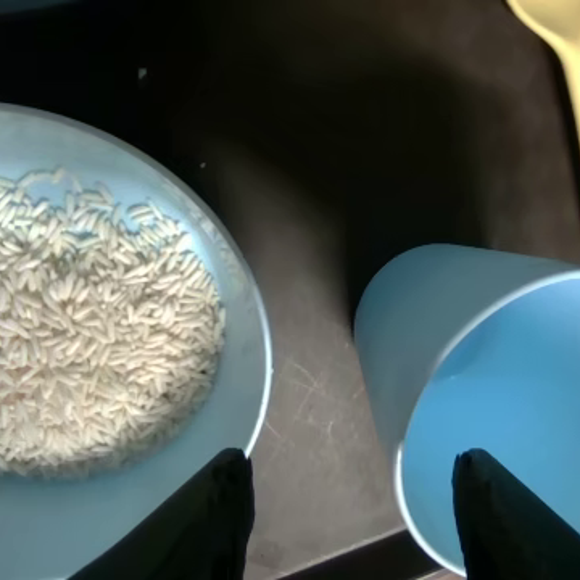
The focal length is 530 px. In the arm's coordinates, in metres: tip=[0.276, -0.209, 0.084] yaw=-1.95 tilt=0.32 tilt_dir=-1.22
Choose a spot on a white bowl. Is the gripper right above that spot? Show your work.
White bowl: at (245, 379)
Going straight down, the gripper lands at: (283, 324)
Gap right in the picture ≈ -0.014 m
Gap up in the picture ≈ -0.005 m
Picture right, in the arm's axes = (cos(yaw), sin(yaw)) = (cos(-1.95), sin(-1.95)) = (-0.370, -0.929)
Picture up, in the arm's axes = (-sin(yaw), cos(yaw)) = (0.929, -0.370)
Move = gap right * picture right + gap up * picture up = -0.014 * (-0.370, -0.929) + (-0.005) * (0.929, -0.370) = (0.001, 0.015) m
Target = tip + move = (0.276, -0.209) + (0.001, 0.015) = (0.277, -0.194) m
Distance to move = sqrt(0.001^2 + 0.015^2) = 0.015 m
Lined up (within 0.02 m)? 0.015 < 0.02, so yes
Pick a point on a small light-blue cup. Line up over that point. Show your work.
Small light-blue cup: at (556, 405)
Going straight down, the gripper lands at: (283, 324)
Gap right in the picture ≈ 0.078 m
Gap up in the picture ≈ -0.016 m
Picture right, in the arm's axes = (cos(yaw), sin(yaw)) = (cos(-1.95), sin(-1.95)) = (-0.370, -0.929)
Picture up, in the arm's axes = (-sin(yaw), cos(yaw)) = (0.929, -0.370)
Move = gap right * picture right + gap up * picture up = 0.078 * (-0.370, -0.929) + (-0.016) * (0.929, -0.370) = (-0.044, -0.067) m
Target = tip + move = (0.276, -0.209) + (-0.044, -0.067) = (0.232, -0.276) m
Distance to move = sqrt((-0.044)^2 + (-0.067)^2) = 0.080 m
Lined up already (within 0.02 m)? 0.080 >= 0.02, so no
